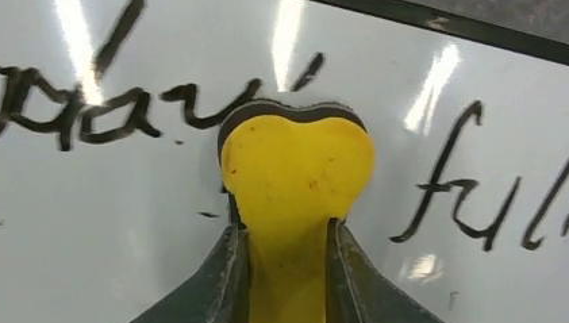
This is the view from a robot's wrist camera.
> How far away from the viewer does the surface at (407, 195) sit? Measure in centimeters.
16.8 centimeters
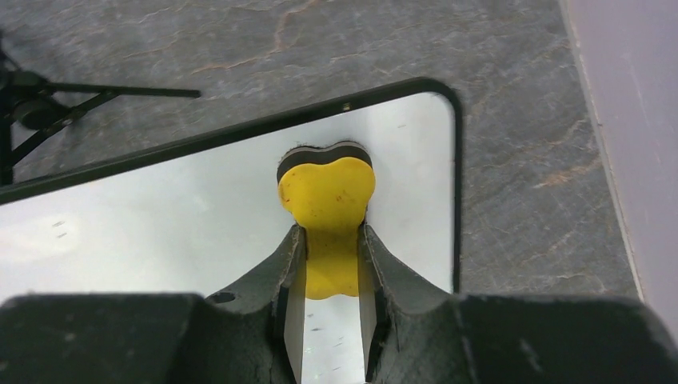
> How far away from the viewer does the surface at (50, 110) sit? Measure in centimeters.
23.4 centimeters
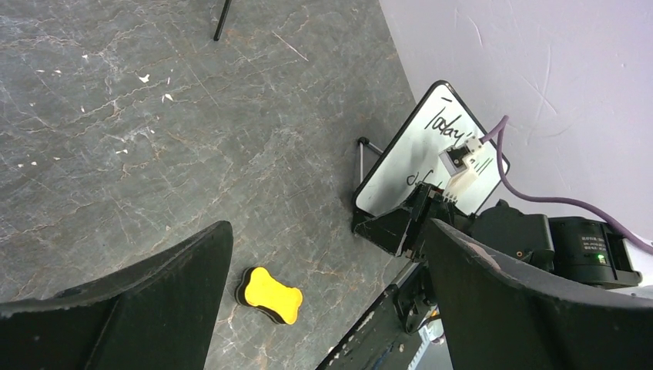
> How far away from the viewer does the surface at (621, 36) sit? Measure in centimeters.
58.0 centimeters
